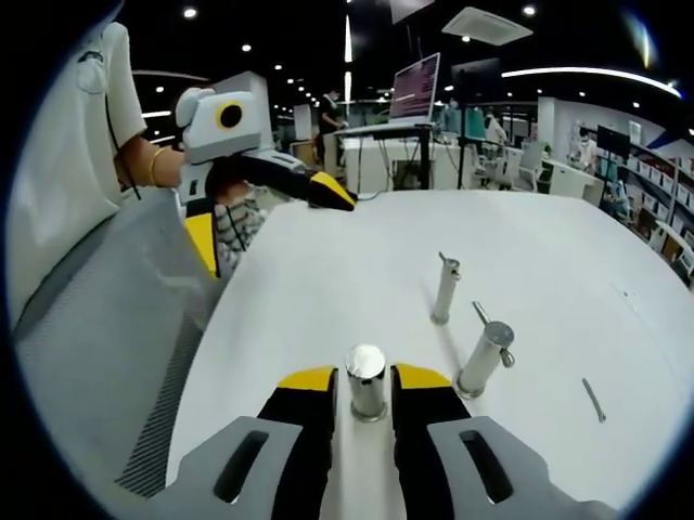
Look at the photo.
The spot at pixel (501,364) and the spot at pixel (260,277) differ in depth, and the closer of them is the spot at pixel (501,364).
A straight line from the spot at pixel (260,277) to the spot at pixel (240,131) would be 178 millimeters long.
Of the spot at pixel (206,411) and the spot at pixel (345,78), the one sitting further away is the spot at pixel (345,78).
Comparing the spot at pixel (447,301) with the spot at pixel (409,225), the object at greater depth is the spot at pixel (409,225).
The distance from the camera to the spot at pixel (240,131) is 167 millimeters.
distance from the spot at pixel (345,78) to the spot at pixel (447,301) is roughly 5941 millimeters
